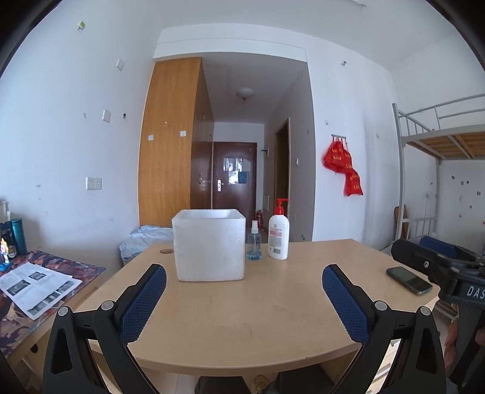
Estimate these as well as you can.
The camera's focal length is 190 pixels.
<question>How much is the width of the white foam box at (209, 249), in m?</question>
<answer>0.169 m.</answer>
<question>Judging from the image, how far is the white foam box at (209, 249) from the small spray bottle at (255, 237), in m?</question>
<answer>0.197 m.</answer>
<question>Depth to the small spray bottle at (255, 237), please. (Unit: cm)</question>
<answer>58.7 cm.</answer>
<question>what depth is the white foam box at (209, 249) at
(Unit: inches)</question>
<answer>16.8 in.</answer>
